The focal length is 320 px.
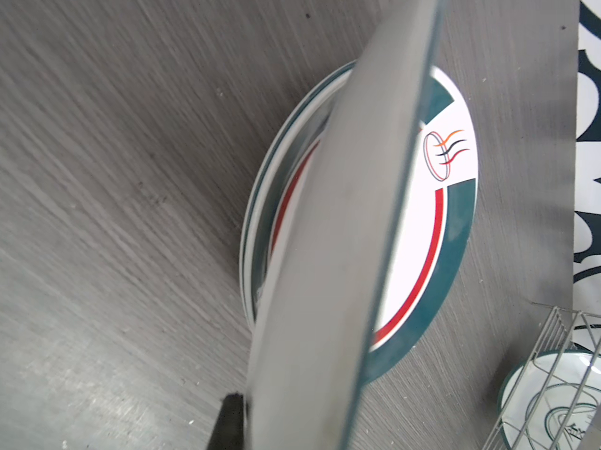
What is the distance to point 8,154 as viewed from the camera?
0.345 feet

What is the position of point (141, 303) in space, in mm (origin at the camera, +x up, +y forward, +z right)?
(-37, 150, -81)

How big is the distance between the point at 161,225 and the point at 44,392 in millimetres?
92

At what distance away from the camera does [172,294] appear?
0.159 meters

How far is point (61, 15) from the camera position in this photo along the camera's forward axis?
10.7cm

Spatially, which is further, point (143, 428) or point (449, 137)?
point (449, 137)

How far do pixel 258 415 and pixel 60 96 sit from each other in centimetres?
12.9

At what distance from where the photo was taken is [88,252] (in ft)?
0.425

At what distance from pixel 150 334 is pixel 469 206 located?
24.2 centimetres

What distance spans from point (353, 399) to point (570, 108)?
18.75 inches

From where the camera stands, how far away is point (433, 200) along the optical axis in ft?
0.827

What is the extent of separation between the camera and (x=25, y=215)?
11.2cm

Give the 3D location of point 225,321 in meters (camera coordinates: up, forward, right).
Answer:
(-0.054, 0.185, -0.046)

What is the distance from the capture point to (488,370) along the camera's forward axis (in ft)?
1.559

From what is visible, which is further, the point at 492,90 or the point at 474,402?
the point at 474,402

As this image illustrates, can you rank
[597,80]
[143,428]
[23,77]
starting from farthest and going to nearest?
1. [597,80]
2. [143,428]
3. [23,77]

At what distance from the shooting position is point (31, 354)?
123 millimetres

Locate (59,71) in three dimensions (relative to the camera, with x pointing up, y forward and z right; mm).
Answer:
(56, 110, -93)

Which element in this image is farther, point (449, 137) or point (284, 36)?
point (449, 137)

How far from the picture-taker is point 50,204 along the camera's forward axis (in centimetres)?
11.7

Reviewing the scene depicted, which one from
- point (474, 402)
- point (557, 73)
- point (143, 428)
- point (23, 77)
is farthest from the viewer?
point (474, 402)

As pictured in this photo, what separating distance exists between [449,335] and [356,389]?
34.8 cm

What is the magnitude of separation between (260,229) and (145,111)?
71 mm
